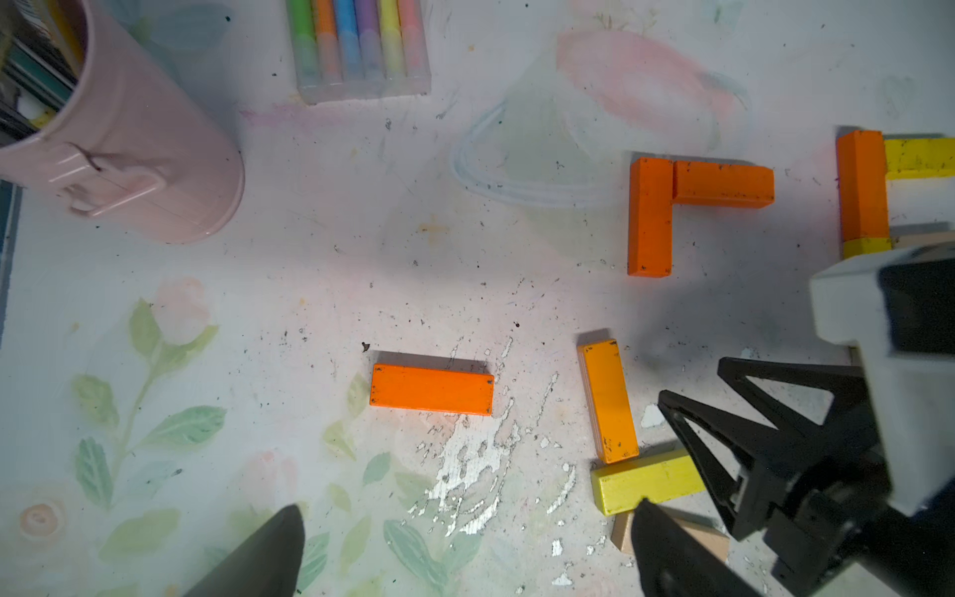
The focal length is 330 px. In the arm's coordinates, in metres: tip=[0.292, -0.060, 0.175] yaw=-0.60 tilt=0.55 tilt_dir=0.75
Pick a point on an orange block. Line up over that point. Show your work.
Orange block: pixel (413, 388)
Where the gripper would land: (439, 408)
Offset right in the image ≈ -0.020 m
Offset up in the image ≈ 0.013 m
Image right, in the arm's axes = (cos(yaw), sin(yaw)) = (cos(-0.60), sin(-0.60)) = (0.825, -0.565)
Image up, in the arm's axes = (-sin(yaw), cos(yaw)) = (0.565, 0.825)
Move = offset right · image right + offset up · image up = -0.020 · (0.825, -0.565) + 0.013 · (0.565, 0.825) = (-0.009, 0.022) m
Target = tip + move = (0.292, -0.060) + (-0.009, 0.022) = (0.283, -0.038) m
Distance to move = √((-0.009)² + 0.022²) = 0.024 m
Lined up to begin with (within 0.02 m)? 0.024 ≥ 0.02, so no
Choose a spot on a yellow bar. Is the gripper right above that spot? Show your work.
Yellow bar: pixel (661, 477)
Where the gripper would land: (439, 408)
Offset right in the image ≈ 0.173 m
Offset up in the image ≈ -0.055 m
Image right, in the arm's axes = (cos(yaw), sin(yaw)) = (cos(-0.60), sin(-0.60)) = (0.825, -0.565)
Image up, in the arm's axes = (-sin(yaw), cos(yaw)) = (0.565, 0.825)
Move = offset right · image right + offset up · image up = 0.173 · (0.825, -0.565) + (-0.055) · (0.565, 0.825) = (0.112, -0.143) m
Target = tip + move = (0.292, -0.060) + (0.112, -0.143) = (0.404, -0.203) m
Distance to move = √(0.112² + (-0.143)²) = 0.182 m
Lined up (within 0.02 m)? 0.182 ≥ 0.02, so no
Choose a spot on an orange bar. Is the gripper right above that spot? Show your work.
Orange bar: pixel (651, 170)
Where the gripper would land: (439, 408)
Offset right in the image ≈ 0.171 m
Offset up in the image ≈ 0.174 m
Image right, in the arm's axes = (cos(yaw), sin(yaw)) = (cos(-0.60), sin(-0.60)) = (0.825, -0.565)
Image up, in the arm's axes = (-sin(yaw), cos(yaw)) = (0.565, 0.825)
Move = offset right · image right + offset up · image up = 0.171 · (0.825, -0.565) + 0.174 · (0.565, 0.825) = (0.239, 0.047) m
Target = tip + move = (0.292, -0.060) + (0.239, 0.047) = (0.531, -0.013) m
Distance to move = √(0.239² + 0.047²) = 0.244 m
Lined up (within 0.02 m)? 0.244 ≥ 0.02, so no
